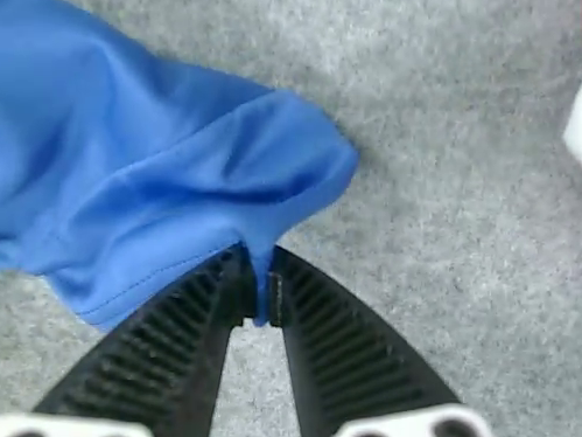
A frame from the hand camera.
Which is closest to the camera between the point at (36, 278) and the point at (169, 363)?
The point at (169, 363) is closest.
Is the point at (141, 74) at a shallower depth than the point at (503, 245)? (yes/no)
Yes
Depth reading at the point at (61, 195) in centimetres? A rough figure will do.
Close to 16cm.
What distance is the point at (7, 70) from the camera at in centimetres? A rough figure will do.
Looks like 15cm.
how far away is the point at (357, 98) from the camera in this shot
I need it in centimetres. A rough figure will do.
Somewhere near 16cm.
